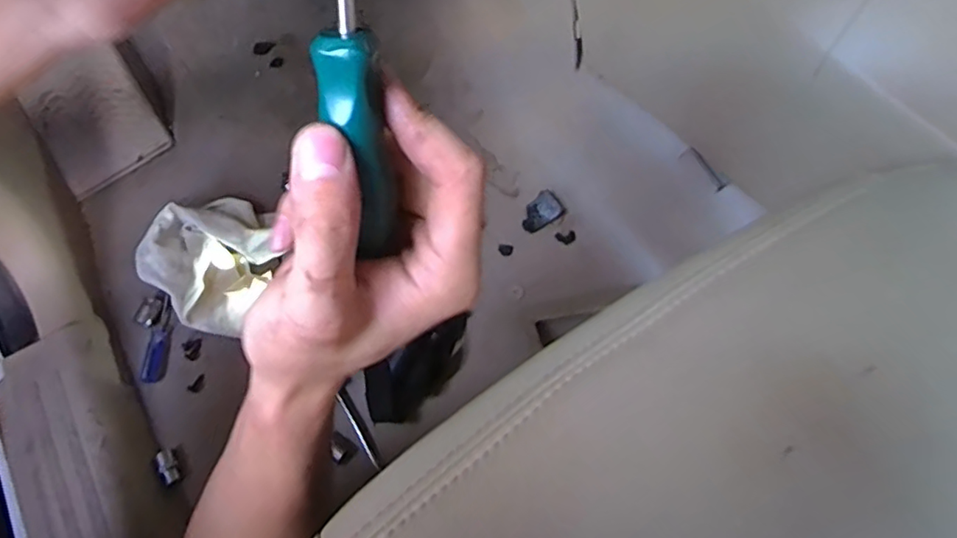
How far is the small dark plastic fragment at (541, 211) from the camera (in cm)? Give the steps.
Endpoints: (523, 228), (561, 201)
Physical size ~ 5.1 cm
Size in the image = sqrt((561 - 523)**2 + (228 - 201)**2) = 47 px
Focal length ~ 580 px
Distance from the camera = focal length * physical size / size in the image = 580 * 5.1 / 47 = 62.9 cm
